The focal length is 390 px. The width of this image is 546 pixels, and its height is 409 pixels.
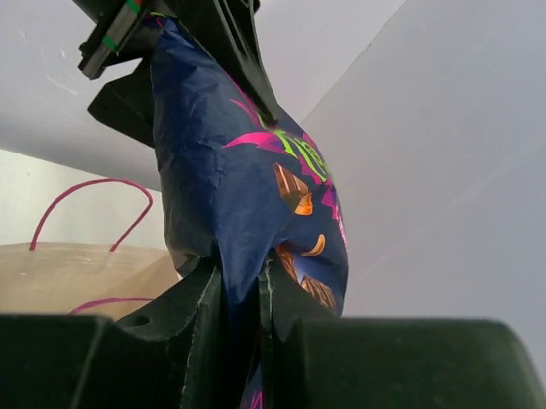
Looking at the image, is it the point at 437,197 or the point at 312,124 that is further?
the point at 312,124

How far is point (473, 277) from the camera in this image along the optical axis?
1.844ft

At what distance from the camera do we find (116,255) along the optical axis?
40.6 cm

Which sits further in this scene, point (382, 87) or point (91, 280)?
point (382, 87)

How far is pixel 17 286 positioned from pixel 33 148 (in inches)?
19.21

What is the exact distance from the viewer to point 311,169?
6.34 inches

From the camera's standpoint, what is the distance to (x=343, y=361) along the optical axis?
32 millimetres

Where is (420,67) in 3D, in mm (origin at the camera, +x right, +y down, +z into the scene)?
(265, -245, 703)

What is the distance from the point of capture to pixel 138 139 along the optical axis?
0.215 m

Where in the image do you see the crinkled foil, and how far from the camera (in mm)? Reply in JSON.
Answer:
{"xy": [242, 182], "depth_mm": 122}

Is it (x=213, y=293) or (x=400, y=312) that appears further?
(x=400, y=312)

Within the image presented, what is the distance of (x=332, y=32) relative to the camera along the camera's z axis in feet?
2.481

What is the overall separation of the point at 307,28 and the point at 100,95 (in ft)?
2.025

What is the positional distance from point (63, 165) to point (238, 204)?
2.534 ft

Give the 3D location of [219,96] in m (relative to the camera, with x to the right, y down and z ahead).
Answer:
(-0.020, -0.040, 0.145)

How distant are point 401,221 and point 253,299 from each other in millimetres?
608

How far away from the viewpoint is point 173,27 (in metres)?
0.170

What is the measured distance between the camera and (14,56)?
0.626 m
